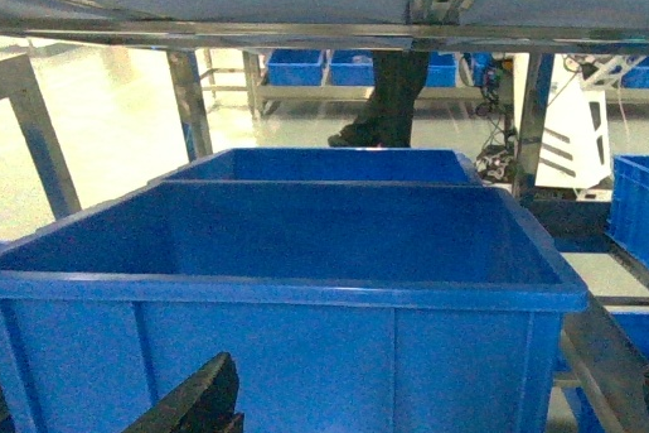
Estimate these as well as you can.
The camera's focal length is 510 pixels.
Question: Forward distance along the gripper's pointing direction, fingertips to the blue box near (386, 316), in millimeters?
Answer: About 212 millimeters.

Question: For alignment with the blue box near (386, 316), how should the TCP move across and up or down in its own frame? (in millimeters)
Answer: Left 19 millimeters, down 160 millimeters.

